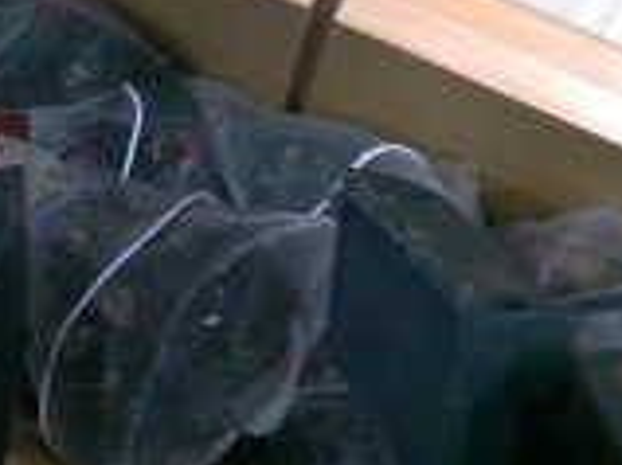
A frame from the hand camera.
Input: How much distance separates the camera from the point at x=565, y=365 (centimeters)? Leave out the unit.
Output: 7.9
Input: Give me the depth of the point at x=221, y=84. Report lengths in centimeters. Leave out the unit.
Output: 14.1
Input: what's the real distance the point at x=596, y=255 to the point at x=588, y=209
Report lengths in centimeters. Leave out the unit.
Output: 0.7
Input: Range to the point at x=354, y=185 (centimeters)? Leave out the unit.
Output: 9.9
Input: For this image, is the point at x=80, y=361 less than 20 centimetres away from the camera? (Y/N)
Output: Y
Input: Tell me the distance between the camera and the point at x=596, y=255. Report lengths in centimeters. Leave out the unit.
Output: 12.4
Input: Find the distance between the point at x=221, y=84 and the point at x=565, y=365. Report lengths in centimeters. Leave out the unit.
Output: 8.0
